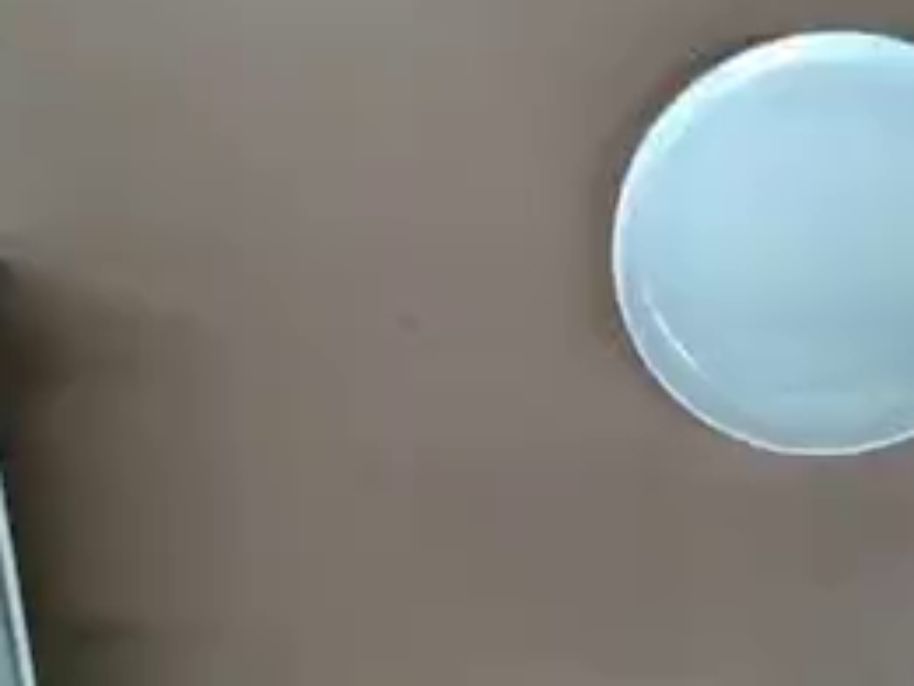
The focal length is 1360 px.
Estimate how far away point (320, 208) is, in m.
0.600
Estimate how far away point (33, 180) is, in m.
0.600
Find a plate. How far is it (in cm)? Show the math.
Pixel: (835, 204)
Edge pixels: (831, 33), (831, 453)
Size in the image = 453 - 33 = 420 px
Actual size ≈ 18.5 cm
Depth = focal length · actual size / size in the image = 1360 · 18.5 / 420 = 59.9 cm
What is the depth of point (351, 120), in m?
0.588
